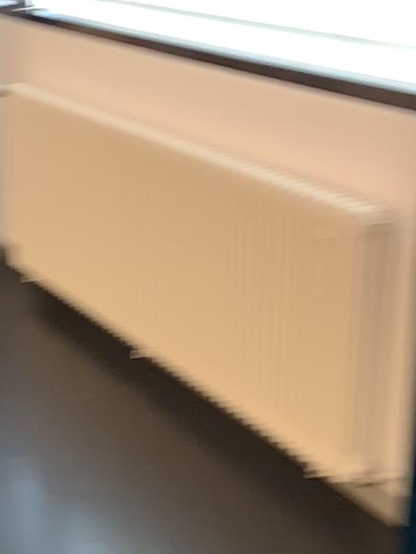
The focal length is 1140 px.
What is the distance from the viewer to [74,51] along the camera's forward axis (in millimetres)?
3887

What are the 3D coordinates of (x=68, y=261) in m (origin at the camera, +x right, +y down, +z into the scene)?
(-0.48, -0.05, 3.91)

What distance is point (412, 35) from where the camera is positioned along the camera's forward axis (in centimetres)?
215

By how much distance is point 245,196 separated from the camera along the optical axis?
116 inches

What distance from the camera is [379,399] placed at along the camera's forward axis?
2.36 m

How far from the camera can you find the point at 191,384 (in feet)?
11.0

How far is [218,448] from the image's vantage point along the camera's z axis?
3.35m

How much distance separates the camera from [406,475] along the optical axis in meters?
2.42

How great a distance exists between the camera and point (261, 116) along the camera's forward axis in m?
3.04

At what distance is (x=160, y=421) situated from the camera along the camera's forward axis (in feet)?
11.8

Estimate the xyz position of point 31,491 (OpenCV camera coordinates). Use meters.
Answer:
(-0.50, 0.60, 3.17)
